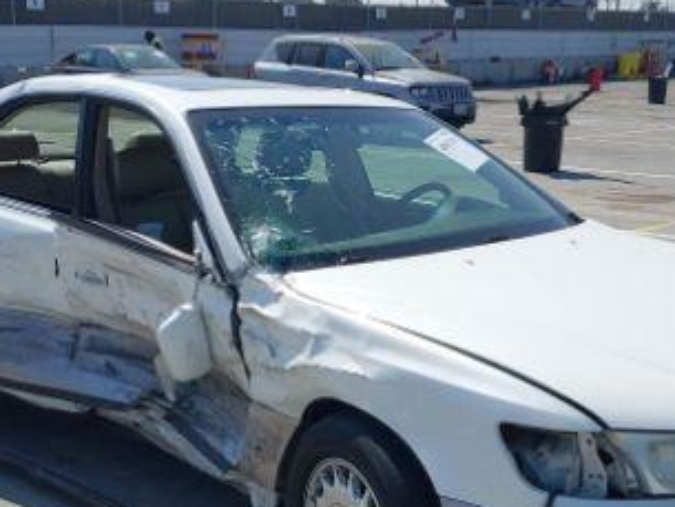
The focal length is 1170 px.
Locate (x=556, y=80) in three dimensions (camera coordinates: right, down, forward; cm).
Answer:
(790, -619, 4285)

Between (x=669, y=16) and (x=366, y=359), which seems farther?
(x=669, y=16)

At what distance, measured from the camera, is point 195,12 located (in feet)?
116

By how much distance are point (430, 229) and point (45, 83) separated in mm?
1886

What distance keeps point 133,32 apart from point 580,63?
1996 cm

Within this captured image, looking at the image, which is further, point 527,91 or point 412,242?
point 527,91

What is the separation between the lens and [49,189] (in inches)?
186

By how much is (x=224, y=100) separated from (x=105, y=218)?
63 centimetres

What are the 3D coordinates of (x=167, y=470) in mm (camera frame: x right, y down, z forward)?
(-719, 914, 4907)

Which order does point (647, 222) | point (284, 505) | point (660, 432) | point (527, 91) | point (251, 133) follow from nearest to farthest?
1. point (660, 432)
2. point (284, 505)
3. point (251, 133)
4. point (647, 222)
5. point (527, 91)

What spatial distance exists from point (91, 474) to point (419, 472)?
2136mm

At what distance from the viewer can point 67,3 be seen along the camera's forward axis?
32467 millimetres

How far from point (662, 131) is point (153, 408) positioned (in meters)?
20.6

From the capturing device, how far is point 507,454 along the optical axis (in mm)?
2941

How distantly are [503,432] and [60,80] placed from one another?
2.81 meters

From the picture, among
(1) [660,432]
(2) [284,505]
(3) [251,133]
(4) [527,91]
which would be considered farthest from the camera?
(4) [527,91]

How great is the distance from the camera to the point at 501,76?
4118 centimetres

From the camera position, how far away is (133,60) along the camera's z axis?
2285 cm

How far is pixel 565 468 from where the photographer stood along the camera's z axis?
116 inches

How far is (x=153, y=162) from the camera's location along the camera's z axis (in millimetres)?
4367

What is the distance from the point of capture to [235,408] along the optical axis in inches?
150

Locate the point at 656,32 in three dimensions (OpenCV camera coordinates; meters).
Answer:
(14.22, -9.83, 53.11)

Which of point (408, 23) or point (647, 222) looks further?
point (408, 23)
